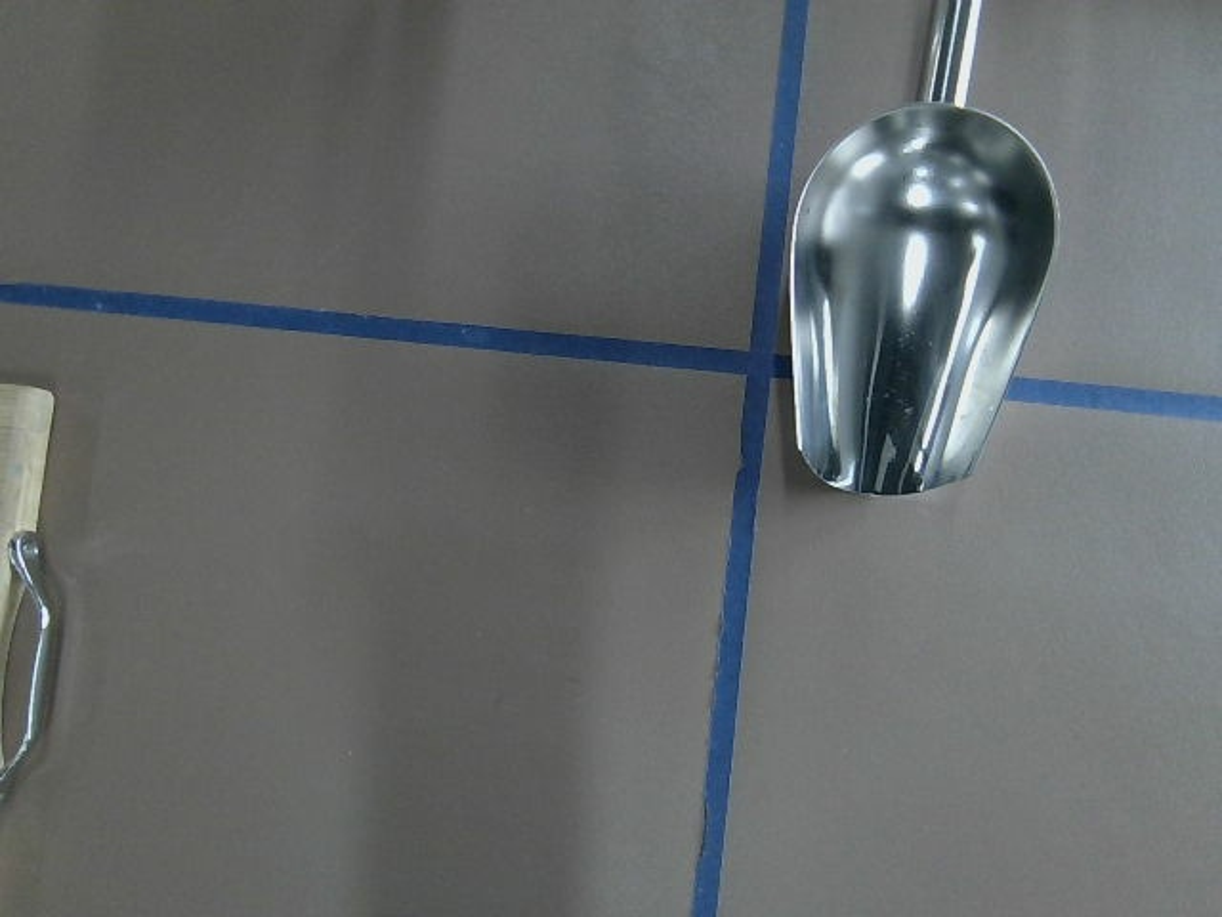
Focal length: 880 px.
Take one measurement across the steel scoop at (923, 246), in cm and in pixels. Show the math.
Physical span ≈ 18.0 cm
Endpoints: (923, 71), (923, 490)
Span in pixels = 490 - 71 = 419 px
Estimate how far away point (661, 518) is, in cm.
37.0
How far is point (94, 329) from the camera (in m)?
0.388
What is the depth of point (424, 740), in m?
0.368
